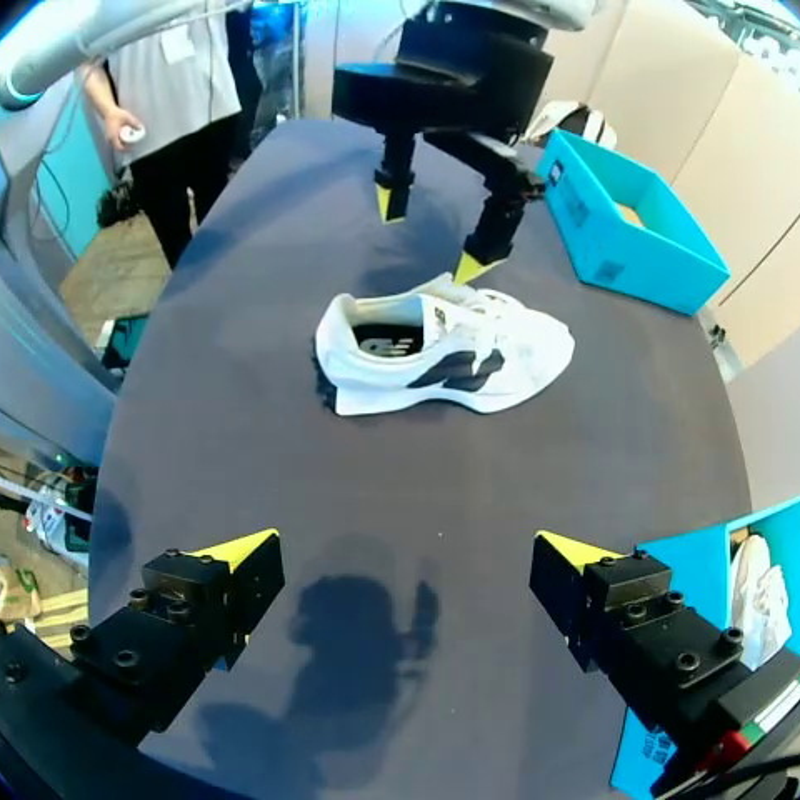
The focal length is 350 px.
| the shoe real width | 129mm |
